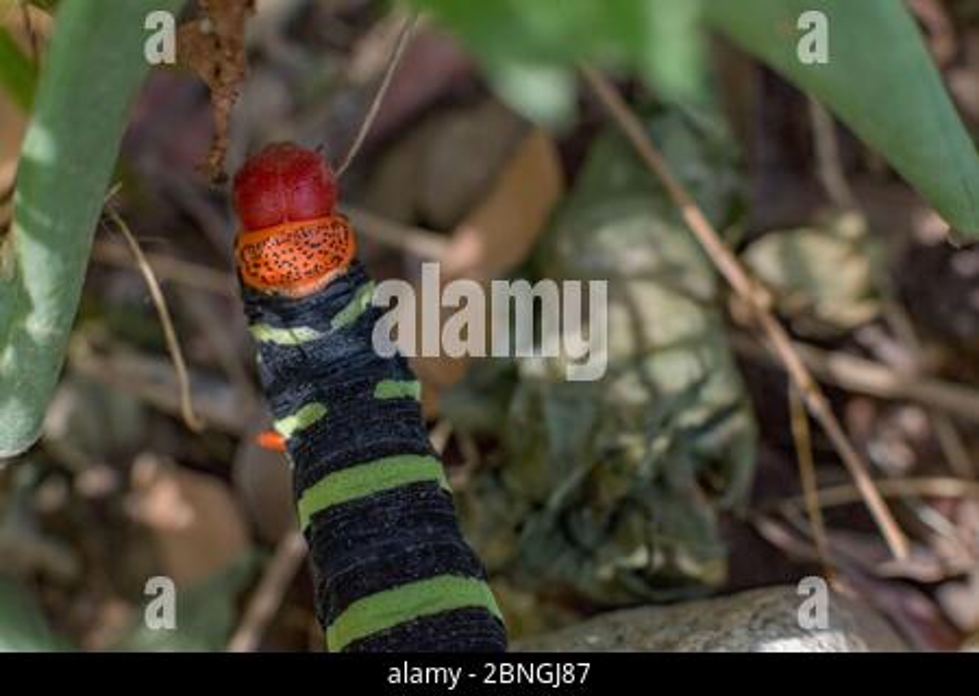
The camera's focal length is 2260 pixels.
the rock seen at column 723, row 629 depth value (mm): 276
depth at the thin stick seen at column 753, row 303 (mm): 310
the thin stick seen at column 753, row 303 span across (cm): 0.2
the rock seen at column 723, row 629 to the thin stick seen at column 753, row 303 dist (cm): 5.4
